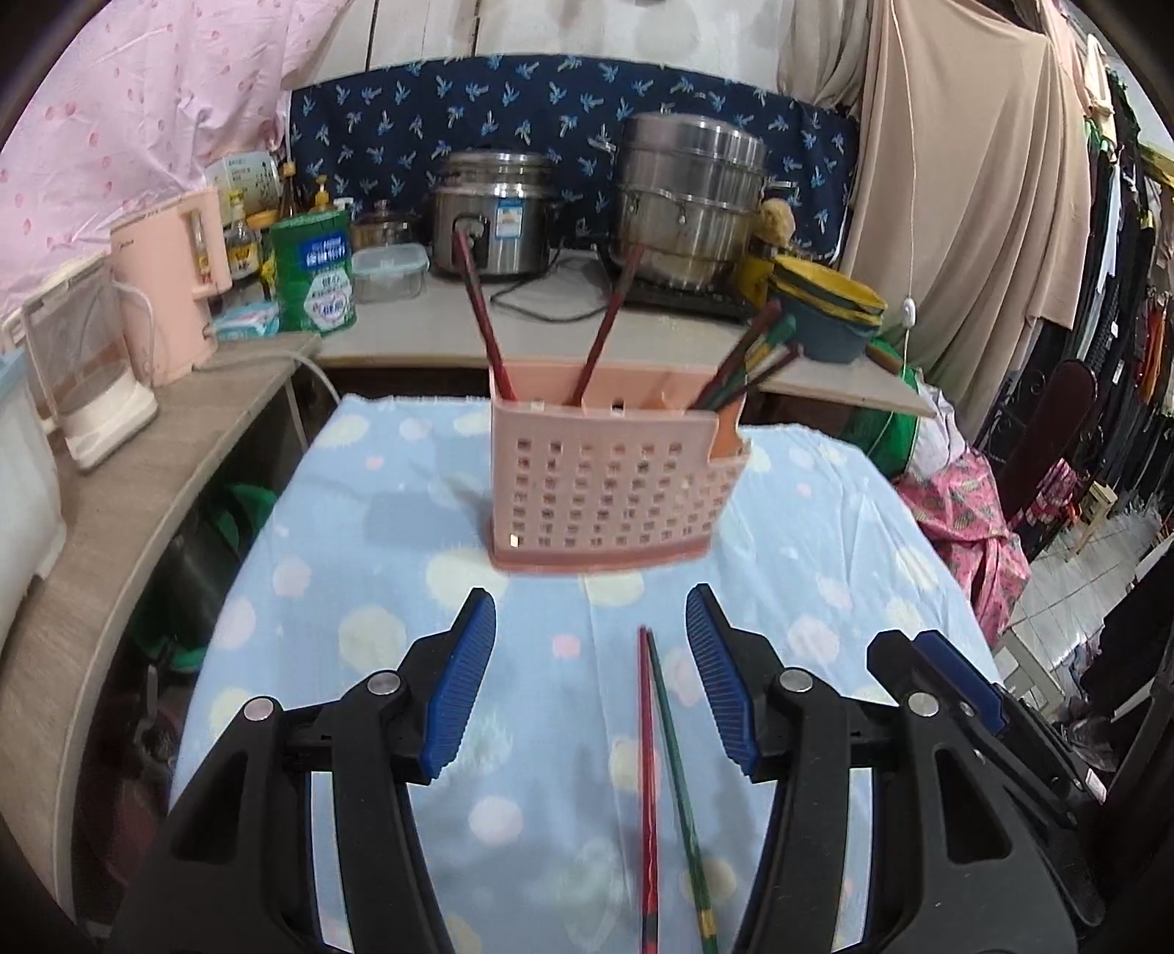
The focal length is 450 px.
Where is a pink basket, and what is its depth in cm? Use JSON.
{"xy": [601, 485], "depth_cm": 29.1}
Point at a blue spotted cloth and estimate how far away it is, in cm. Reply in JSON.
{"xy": [368, 558], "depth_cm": 31.5}
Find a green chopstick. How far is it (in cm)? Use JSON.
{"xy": [682, 809], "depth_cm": 21.0}
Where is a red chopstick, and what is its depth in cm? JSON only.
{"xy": [470, 276], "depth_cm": 24.7}
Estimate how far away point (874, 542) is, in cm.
41.5
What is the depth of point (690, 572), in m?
0.358
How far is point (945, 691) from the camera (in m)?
0.095
